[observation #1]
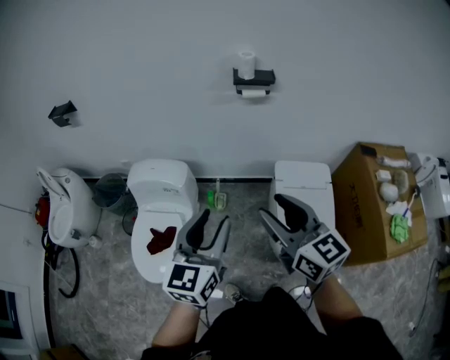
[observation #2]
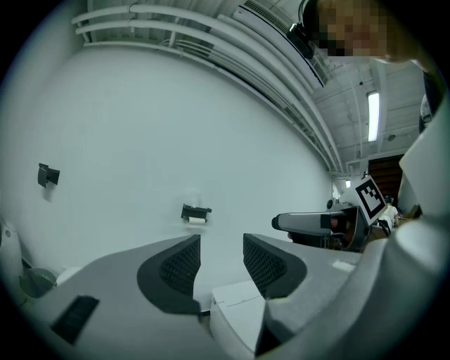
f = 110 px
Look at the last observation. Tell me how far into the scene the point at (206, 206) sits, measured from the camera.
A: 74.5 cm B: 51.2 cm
A: 74.5 cm
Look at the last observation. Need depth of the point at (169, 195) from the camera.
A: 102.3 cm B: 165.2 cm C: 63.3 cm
C: 63.3 cm
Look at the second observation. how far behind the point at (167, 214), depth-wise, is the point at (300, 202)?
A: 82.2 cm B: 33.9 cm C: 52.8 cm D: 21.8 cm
A: 82.2 cm
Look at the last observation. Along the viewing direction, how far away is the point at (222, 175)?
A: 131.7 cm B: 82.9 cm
B: 82.9 cm
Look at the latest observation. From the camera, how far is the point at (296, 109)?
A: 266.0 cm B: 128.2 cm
B: 128.2 cm
